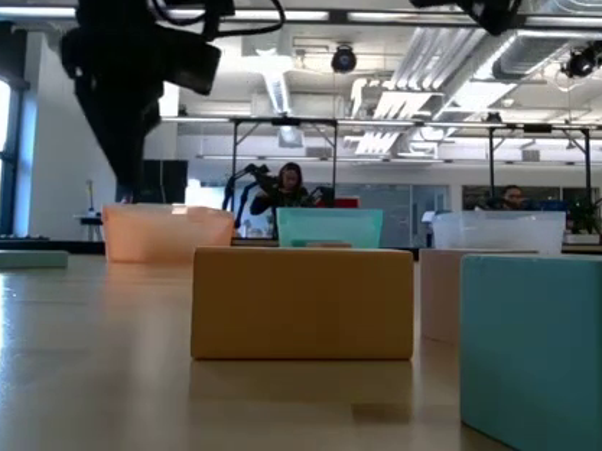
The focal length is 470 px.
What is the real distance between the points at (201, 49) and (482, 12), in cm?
23.9
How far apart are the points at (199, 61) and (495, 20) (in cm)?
25.1
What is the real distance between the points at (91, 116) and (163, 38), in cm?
9.2
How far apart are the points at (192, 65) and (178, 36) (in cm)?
2.7
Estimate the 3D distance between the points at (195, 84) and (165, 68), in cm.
3.2
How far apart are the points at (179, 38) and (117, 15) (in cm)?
5.0
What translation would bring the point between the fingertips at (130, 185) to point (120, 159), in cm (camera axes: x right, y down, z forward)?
0.4, -2.0, -2.9
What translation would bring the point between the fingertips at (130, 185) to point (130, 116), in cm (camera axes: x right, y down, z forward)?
1.1, -5.4, -2.9
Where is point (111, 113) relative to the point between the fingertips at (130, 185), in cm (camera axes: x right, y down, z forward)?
-0.2, -5.6, -3.3
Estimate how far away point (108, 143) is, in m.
0.36
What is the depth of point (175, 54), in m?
0.40
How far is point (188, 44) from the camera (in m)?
0.40
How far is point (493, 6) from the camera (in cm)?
39.3
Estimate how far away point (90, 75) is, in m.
0.39
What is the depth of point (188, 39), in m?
0.40
